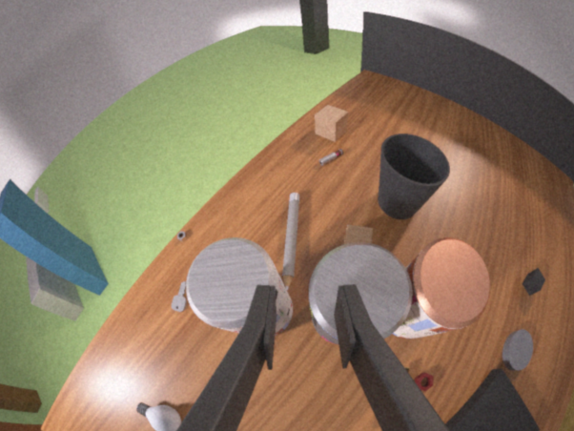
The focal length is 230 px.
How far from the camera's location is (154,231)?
1255 millimetres

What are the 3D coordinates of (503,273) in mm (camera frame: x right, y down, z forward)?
(309, 81, 217)

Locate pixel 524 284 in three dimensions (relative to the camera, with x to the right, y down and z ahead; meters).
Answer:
(0.345, 0.099, 0.195)

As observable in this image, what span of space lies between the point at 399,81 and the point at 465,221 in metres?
0.451

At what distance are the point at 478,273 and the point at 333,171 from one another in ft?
0.837

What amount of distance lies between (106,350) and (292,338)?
0.917 ft

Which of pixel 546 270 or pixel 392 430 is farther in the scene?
pixel 546 270

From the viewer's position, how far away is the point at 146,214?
1341mm

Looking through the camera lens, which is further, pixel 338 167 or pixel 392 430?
pixel 338 167

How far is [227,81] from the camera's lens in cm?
230.1

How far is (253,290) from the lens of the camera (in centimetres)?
13.9

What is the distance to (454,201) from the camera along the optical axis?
29.1cm

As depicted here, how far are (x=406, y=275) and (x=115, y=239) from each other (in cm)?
168.0

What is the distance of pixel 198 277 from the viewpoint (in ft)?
0.483

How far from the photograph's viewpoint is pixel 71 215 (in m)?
1.495

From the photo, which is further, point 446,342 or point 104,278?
point 104,278

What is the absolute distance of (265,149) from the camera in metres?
0.393
